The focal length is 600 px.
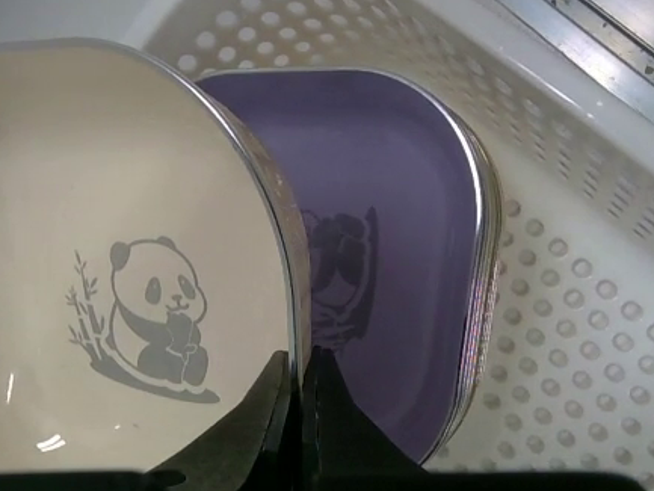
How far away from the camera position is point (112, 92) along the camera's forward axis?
15.6cm

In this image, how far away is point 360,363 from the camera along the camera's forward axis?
0.219m

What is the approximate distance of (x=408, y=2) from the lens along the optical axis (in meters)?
0.180

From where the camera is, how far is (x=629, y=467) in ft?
0.715

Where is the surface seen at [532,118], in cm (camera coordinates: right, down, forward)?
(6.3, -3.9, 18.7)

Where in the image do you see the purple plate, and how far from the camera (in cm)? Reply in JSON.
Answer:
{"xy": [393, 243], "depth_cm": 21.9}

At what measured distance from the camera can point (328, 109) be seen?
0.213 m

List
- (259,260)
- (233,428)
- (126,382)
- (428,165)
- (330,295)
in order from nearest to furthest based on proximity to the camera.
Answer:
1. (233,428)
2. (259,260)
3. (126,382)
4. (428,165)
5. (330,295)

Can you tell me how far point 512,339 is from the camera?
23.8cm

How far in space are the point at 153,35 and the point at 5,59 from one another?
7.6cm

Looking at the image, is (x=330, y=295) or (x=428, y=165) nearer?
(x=428, y=165)

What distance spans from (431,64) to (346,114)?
3.8 centimetres

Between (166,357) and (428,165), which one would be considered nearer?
(166,357)

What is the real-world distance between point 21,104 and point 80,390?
8.6 cm

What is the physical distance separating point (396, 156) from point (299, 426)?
13.4 cm

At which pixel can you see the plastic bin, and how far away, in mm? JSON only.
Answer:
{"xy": [627, 372], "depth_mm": 219}

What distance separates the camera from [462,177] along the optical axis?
196 mm

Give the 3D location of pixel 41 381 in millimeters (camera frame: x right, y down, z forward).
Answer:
(-92, 44, 189)

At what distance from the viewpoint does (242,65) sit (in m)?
0.248
